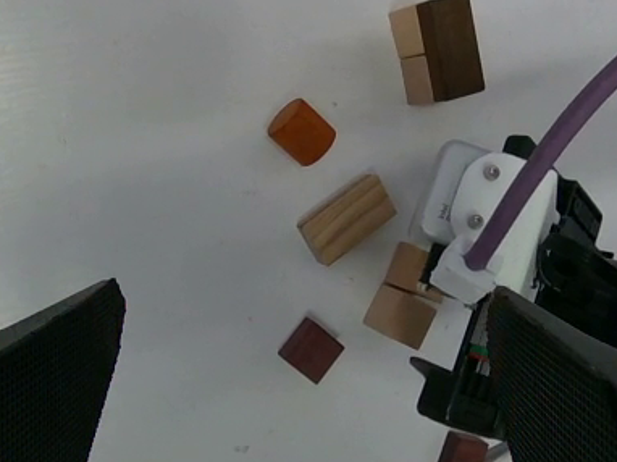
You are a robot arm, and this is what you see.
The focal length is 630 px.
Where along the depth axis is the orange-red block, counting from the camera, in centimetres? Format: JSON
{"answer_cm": 36.3}
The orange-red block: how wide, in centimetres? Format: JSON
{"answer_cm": 3.7}
